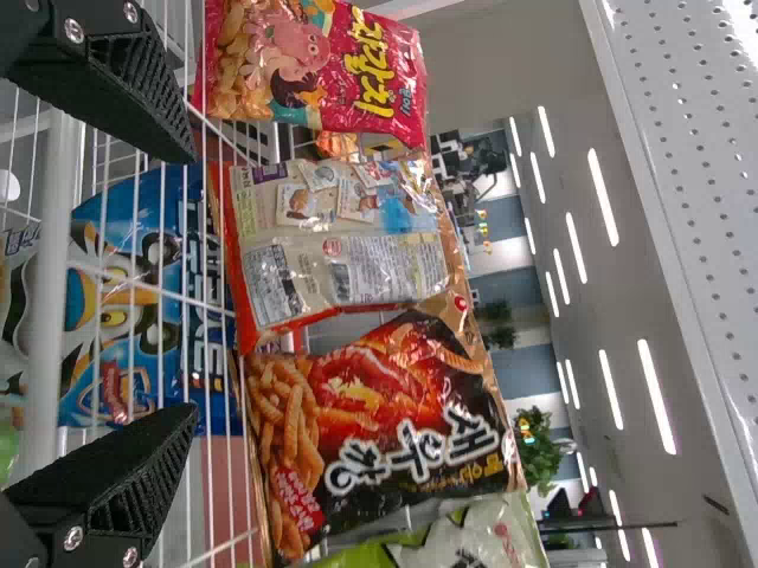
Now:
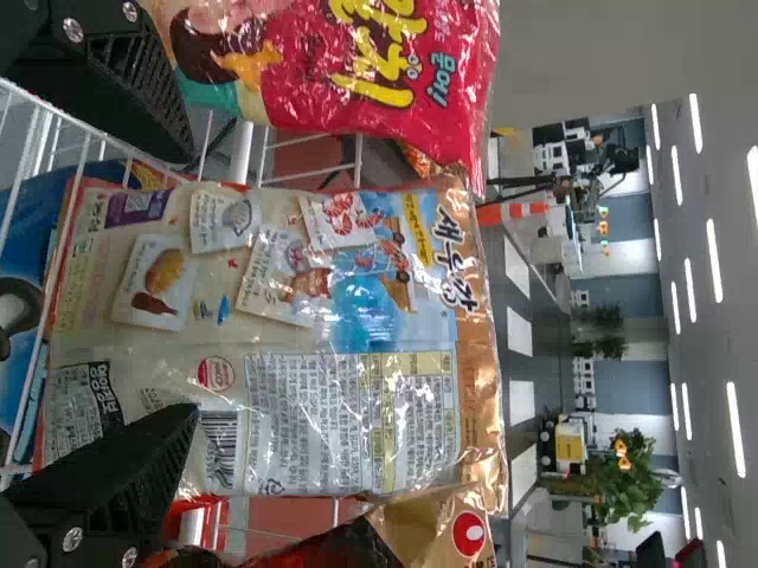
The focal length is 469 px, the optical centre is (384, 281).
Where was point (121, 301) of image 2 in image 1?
[280, 215]
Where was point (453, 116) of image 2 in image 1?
[414, 121]
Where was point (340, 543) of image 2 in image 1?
[403, 318]
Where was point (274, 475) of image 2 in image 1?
[367, 291]
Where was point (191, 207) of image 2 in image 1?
[300, 170]
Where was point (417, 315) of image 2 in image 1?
[419, 216]
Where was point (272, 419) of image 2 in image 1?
[362, 266]
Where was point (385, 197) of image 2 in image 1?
[390, 163]
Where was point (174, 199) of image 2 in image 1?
[290, 167]
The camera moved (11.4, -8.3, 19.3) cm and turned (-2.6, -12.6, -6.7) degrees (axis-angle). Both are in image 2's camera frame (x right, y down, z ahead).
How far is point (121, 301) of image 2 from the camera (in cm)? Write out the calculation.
In image 1: (280, 215)
Lens distortion: small
Corrected for the turn = (280, 215) rotated by (2.6, 12.6, 6.7) degrees = (394, 189)
Parallax in x = 394 − 121 = 273 px
Pixels from centre = 394 − 384 = 10 px
Depth = (focal length × move right − pixels from centre × move ahead) ÷ parallax = (469 × 11.4 − 10 × 19.3) ÷ 273 = (5346.6 − 193) ÷ 273 = 5153.6 ÷ 273 = 18.9 cm
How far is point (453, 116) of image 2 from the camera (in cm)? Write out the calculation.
In image 1: (414, 121)
Lens distortion: small
Corrected for the turn = (414, 121) rotated by (2.6, 12.6, 6.7) degrees = (543, 100)
Parallax in x = 543 − 453 = 90 px
Pixels from centre = 543 − 384 = 159 px
Depth = (focal length × move right − pixels from centre × move ahead) ÷ parallax = (469 × 11.4 − 159 × 19.3) ÷ 90 = (5346.6 − 3068.7) ÷ 90 = 2277.9 ÷ 90 = 25.3 cm
